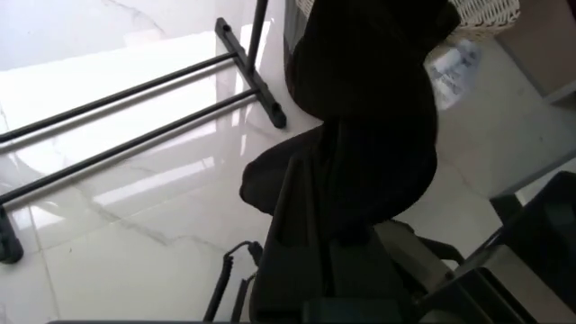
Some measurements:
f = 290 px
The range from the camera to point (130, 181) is 0.75 metres.
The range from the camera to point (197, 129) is 0.83 metres.
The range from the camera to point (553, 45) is 1.14 metres.
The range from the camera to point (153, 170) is 0.77 metres.
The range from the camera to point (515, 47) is 1.25 metres.
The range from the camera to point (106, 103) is 0.78 metres.
